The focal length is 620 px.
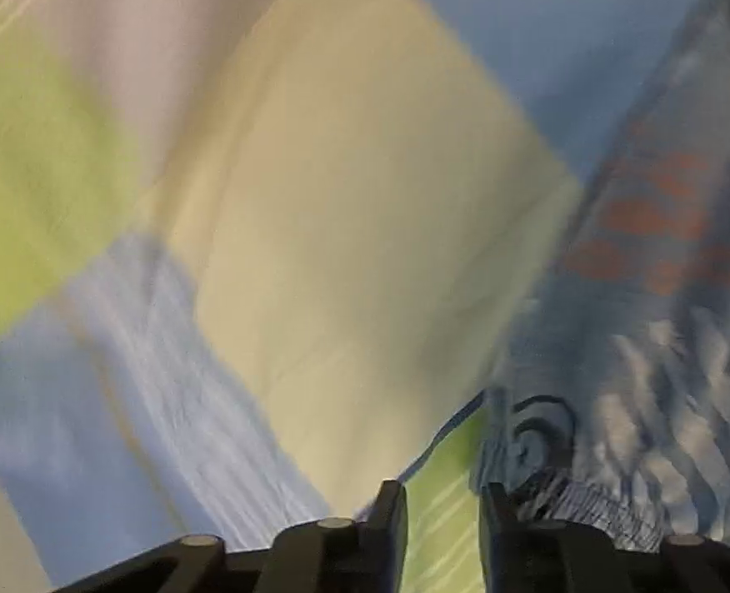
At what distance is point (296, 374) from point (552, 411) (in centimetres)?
10.2

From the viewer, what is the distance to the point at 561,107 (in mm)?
179

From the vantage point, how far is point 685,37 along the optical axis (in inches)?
6.21

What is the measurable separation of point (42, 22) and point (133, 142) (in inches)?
2.50

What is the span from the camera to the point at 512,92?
0.186m

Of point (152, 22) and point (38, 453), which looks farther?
point (38, 453)

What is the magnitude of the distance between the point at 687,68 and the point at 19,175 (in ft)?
0.793

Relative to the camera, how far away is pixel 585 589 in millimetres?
74

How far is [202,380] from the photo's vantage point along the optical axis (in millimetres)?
260

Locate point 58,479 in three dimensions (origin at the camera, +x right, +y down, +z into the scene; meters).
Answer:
(-0.131, 0.073, 0.230)

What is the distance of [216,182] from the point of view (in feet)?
0.793

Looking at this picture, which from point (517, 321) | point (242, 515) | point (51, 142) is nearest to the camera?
point (517, 321)

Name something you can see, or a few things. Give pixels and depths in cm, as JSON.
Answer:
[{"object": "checked bedsheet", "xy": [309, 166], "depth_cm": 22.3}]

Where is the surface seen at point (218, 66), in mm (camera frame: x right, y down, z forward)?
(-56, -86, 216)

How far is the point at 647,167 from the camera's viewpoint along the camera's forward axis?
0.165 m

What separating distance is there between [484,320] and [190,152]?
5.18 inches

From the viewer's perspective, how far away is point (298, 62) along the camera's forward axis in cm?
21.8

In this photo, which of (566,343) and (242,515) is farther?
(242,515)
